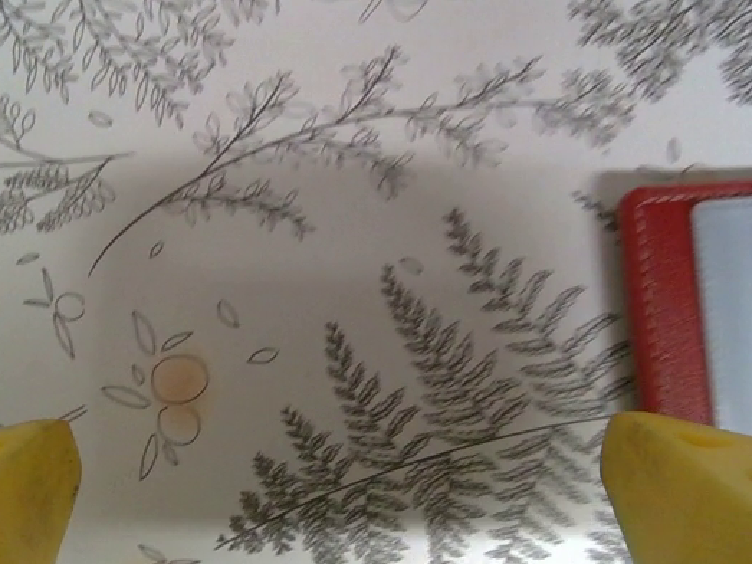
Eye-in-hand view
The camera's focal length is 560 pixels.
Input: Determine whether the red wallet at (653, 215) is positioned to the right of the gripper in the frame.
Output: yes
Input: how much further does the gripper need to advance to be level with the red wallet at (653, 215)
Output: 1.6 in.
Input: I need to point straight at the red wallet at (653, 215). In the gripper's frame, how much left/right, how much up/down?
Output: 2.7 in right, 0.9 in up.
